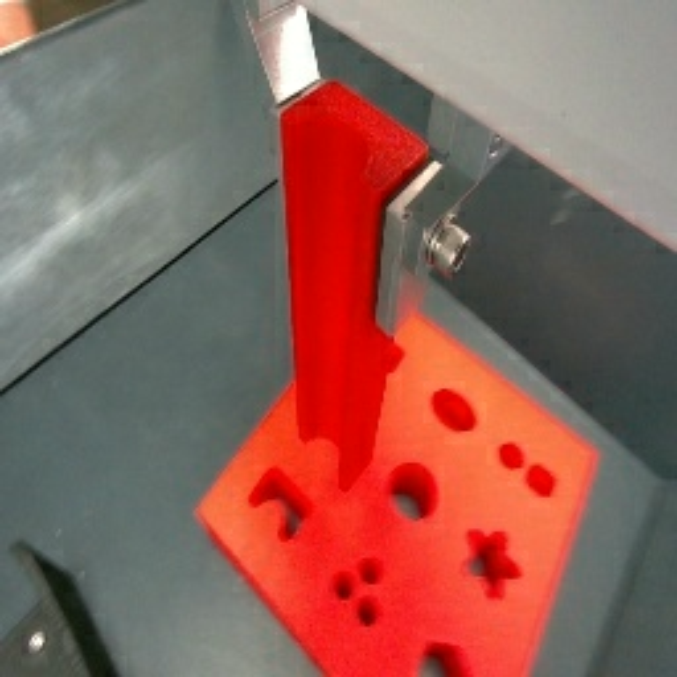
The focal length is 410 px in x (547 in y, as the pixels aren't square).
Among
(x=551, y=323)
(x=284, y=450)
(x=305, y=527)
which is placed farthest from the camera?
(x=551, y=323)

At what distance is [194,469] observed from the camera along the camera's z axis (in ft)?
1.23

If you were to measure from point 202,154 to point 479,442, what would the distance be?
1.307 ft

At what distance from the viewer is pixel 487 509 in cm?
31.4

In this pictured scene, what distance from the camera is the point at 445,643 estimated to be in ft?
0.90

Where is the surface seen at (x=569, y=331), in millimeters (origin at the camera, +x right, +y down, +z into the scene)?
(226, -5, 388)

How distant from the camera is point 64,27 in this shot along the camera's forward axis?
0.43 meters

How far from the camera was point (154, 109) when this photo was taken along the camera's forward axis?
473 mm

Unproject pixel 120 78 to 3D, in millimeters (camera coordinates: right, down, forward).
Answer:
(-235, -218, 456)

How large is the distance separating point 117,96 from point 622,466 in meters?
0.59

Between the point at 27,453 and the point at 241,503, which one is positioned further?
the point at 27,453

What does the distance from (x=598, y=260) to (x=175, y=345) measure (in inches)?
15.88

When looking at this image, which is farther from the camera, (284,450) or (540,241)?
(540,241)

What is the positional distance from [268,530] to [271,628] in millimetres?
65

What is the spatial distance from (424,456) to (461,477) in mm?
31

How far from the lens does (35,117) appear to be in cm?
41.5

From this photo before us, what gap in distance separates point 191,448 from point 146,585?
0.09 meters

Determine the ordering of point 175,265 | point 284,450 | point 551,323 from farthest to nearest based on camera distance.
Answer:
point 175,265 > point 551,323 > point 284,450

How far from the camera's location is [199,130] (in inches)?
19.69

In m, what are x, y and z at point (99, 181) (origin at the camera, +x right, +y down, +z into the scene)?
(-0.251, -0.128, 0.443)

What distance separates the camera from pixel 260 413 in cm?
40.1

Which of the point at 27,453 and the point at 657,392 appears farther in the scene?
the point at 27,453

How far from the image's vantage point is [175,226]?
1.584 feet
